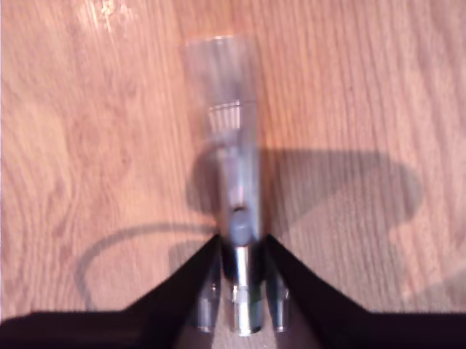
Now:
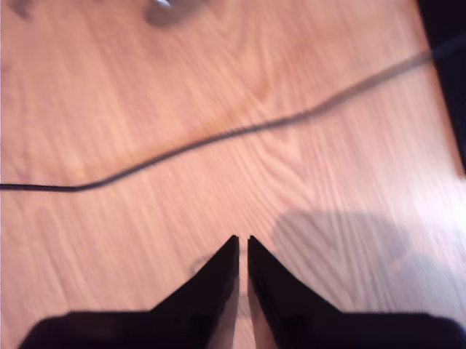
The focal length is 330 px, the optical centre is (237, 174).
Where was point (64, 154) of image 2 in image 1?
out of view
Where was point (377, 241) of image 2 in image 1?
out of view
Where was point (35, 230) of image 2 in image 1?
out of view
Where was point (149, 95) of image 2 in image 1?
out of view
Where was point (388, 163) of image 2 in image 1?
out of view
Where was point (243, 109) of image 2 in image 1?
out of view
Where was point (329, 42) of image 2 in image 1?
out of view
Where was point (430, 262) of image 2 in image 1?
out of view
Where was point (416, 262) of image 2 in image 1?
out of view
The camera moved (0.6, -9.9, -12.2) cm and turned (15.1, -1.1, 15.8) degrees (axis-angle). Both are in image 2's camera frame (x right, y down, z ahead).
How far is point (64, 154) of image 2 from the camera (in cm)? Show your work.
In image 1: out of view, so can't triangulate
Depth by eye ≈ 24.5 cm
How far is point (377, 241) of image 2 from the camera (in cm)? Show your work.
In image 1: out of view, so can't triangulate
Depth by eye ≈ 26.1 cm
